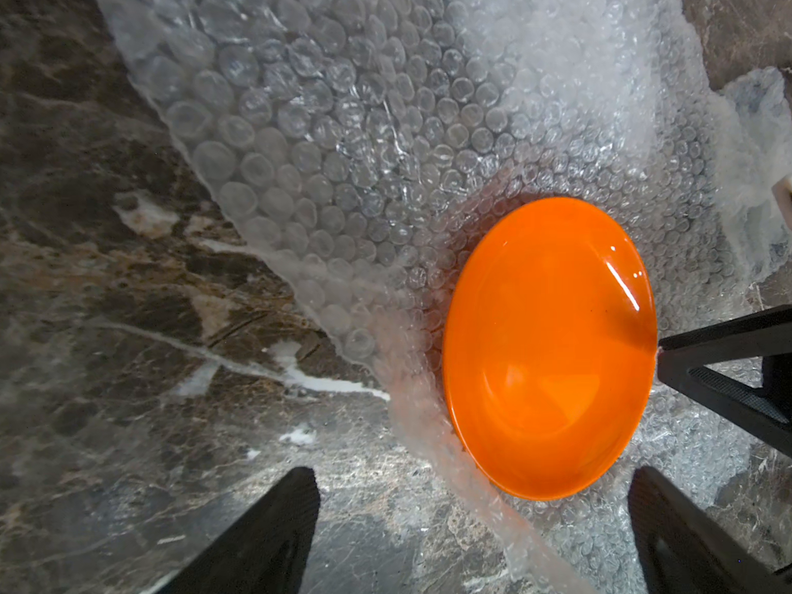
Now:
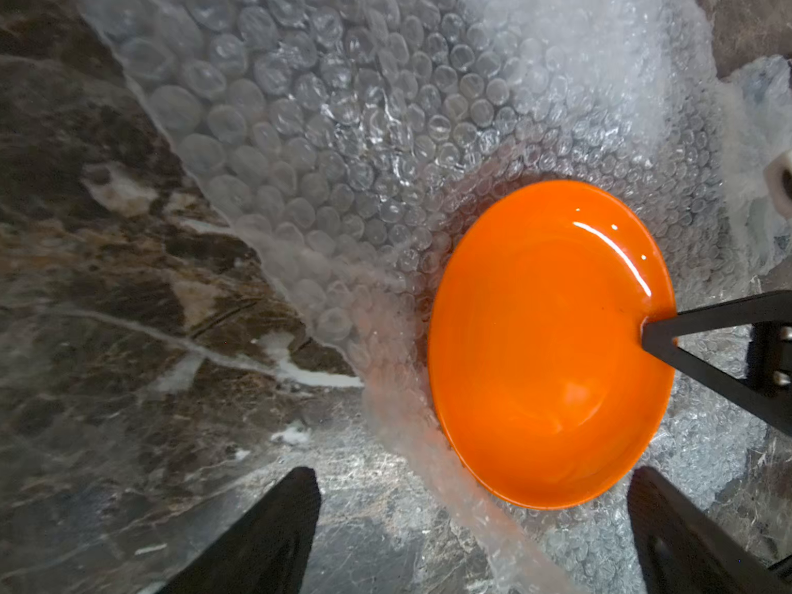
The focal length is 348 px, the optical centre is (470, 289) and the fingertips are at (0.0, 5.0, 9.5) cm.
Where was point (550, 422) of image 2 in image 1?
[554, 424]
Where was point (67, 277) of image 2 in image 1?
[100, 293]
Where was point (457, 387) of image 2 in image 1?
[468, 394]
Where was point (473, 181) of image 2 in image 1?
[475, 202]
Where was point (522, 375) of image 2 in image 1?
[527, 382]
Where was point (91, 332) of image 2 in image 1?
[120, 343]
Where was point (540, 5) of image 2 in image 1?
[534, 37]
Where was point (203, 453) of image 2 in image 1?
[218, 452]
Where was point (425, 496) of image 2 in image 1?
[423, 496]
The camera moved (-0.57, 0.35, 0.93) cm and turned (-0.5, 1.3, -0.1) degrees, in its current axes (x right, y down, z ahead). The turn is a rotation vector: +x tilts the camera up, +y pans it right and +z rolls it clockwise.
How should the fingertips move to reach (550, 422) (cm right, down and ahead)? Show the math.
Match in image 1: (554, 424)
Lens distortion: small
Corrected for the turn = (554, 424) rotated by (0.5, -1.3, 0.1) degrees = (545, 420)
Shift in x = 545 − 550 = -5 px, too small to triangulate
Depth ≈ 18.6 cm
Right of the camera ≈ 4.3 cm
Down from the camera ≈ 6.6 cm
Offset = (right, down, depth) − fingertips = (4.3, 6.6, 18.6) − (0.0, 5.0, 9.5) = (4.3, 1.6, 9.1) cm
Between the fingers? no
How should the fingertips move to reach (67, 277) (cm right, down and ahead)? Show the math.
Match in image 1: (100, 293)
Lens distortion: small
Corrected for the turn = (100, 293) rotated by (0.5, -1.3, 0.1) degrees = (83, 289)
Shift in x = 83 − 67 = 16 px
Pixels from centre = 83 − 470 = -387 px
Depth = (focal length × move right − pixels from centre × move ahead) ÷ shift = (348 × (-0.57) − (-387) × 0.93) ÷ 16 = (-198.36 − (-359.91)) ÷ 16 = 161.55 ÷ 16 = 10.1 cm
Right of the camera = (x − centre x) × depth ÷ focal length = (67 − 470) × 10.1 ÷ 348 = -11.7 cm
Down from the camera = (y − centre y) × depth ÷ focal length = (277 − 289) × 10.1 ÷ 348 = -0.3 cm
Offset = (right, down, depth) − fingertips = (-11.7, -0.3, 10.1) − (0.0, 5.0, 9.5) = (-11.7, -5.3, 0.6) cm
Between the fingers? no
